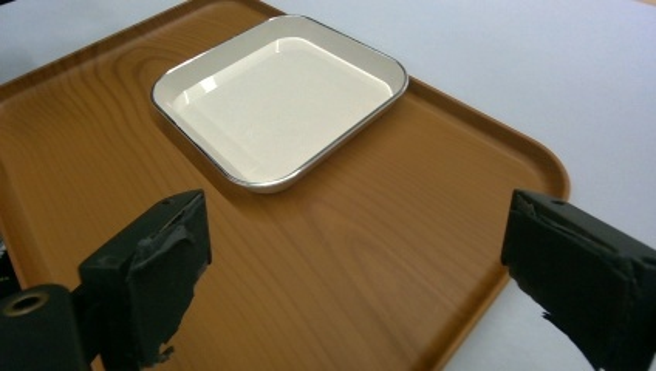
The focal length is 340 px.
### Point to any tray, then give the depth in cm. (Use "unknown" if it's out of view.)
(372, 255), 18.3 centimeters

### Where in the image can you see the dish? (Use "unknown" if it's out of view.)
(279, 99)

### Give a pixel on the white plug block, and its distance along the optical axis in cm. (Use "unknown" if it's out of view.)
unknown

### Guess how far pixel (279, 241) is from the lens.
19.2 centimeters

